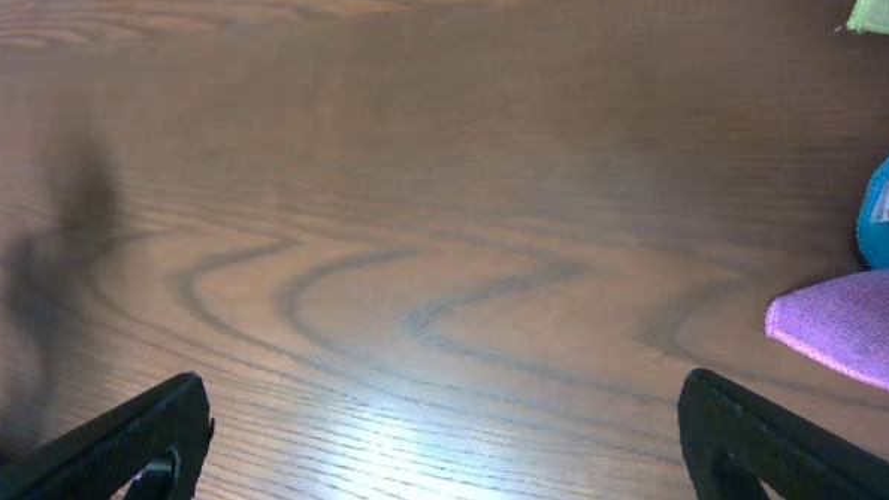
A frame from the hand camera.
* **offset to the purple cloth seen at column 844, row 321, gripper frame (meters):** right: 0.186, down: 0.057 and forward: 0.111
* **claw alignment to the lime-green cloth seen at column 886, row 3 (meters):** right: 0.223 and up: 0.075
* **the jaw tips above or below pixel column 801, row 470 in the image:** above
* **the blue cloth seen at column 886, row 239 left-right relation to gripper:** right
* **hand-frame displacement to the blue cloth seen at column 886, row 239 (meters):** right: 0.213, down: 0.027 and forward: 0.135
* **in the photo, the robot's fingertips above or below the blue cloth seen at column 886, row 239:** below
